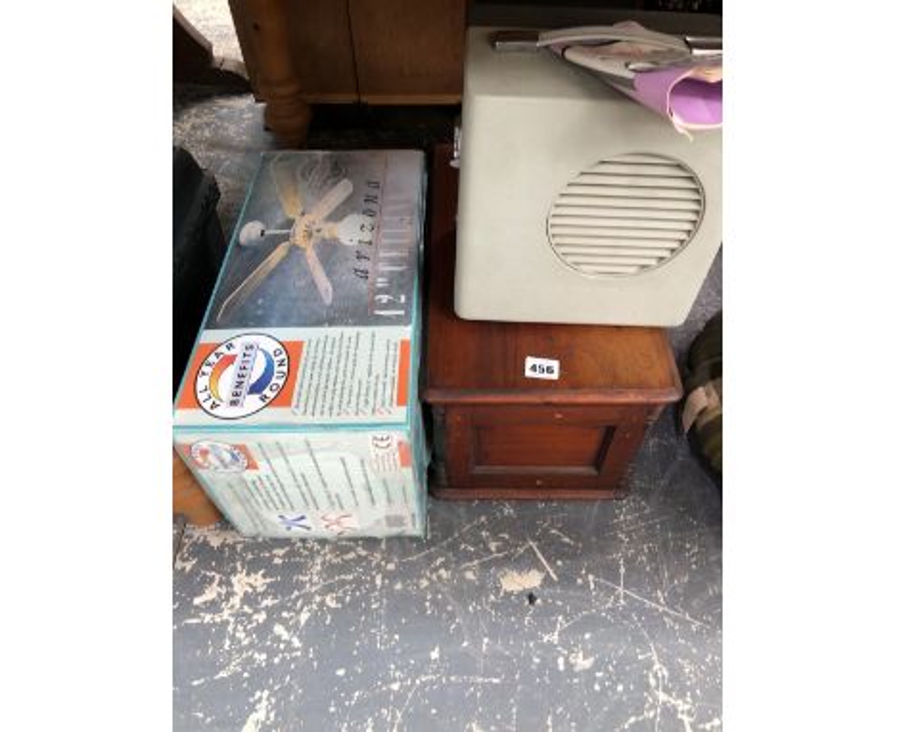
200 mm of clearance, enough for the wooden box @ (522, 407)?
No.
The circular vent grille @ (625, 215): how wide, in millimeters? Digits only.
155
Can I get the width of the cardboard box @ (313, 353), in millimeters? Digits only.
241
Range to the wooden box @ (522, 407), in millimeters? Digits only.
858
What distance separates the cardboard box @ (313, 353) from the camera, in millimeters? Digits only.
822
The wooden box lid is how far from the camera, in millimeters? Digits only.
877
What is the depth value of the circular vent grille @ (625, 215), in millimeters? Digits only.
761
